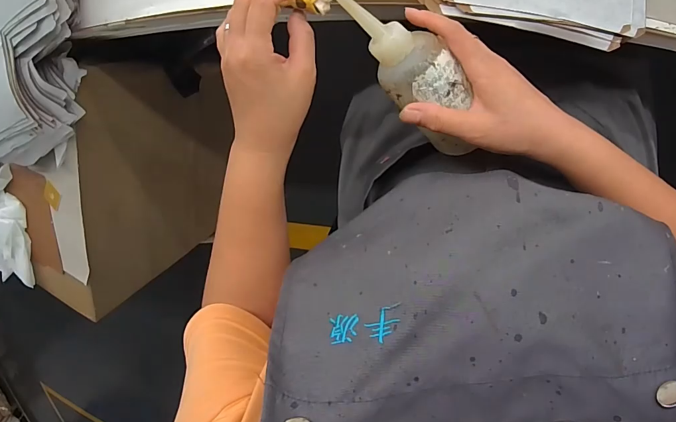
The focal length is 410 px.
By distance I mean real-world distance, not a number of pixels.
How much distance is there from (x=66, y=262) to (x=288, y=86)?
23.45 inches

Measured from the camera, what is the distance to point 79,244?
0.582m

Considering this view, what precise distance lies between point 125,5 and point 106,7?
3.6cm

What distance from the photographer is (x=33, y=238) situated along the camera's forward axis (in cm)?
63.4

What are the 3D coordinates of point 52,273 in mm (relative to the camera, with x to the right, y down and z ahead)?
(-553, 137, 647)

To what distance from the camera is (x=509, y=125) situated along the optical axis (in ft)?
0.843

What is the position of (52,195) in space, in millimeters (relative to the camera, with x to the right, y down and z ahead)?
(-484, -11, 569)

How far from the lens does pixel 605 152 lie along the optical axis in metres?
0.251

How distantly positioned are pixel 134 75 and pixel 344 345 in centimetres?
75.6

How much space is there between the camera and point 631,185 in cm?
24.8

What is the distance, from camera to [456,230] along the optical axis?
22.4cm

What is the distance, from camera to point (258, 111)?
277mm

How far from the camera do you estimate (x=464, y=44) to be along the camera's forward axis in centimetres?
26.2

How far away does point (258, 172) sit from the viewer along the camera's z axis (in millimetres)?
301

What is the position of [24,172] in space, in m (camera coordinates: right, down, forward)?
(-0.571, -0.051, 0.580)

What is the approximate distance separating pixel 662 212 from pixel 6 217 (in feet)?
3.051

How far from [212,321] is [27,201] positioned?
23.29 inches

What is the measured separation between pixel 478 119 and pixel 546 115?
51 millimetres
